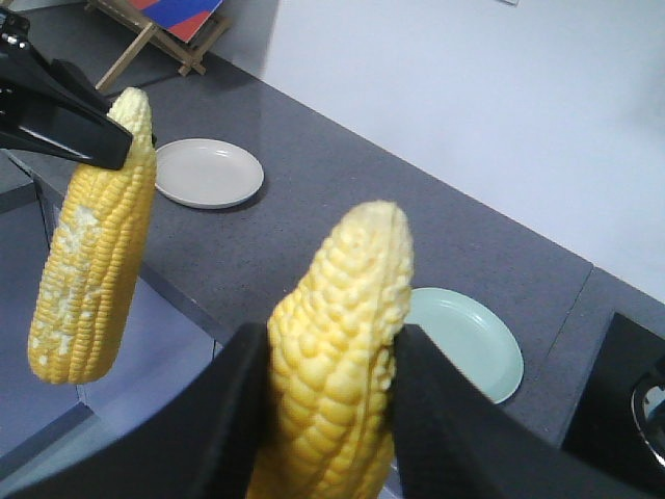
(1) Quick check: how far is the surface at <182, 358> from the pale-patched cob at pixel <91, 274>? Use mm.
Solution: 560 millimetres
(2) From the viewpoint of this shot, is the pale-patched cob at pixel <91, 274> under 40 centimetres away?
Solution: yes
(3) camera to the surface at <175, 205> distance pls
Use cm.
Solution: 84.3 centimetres
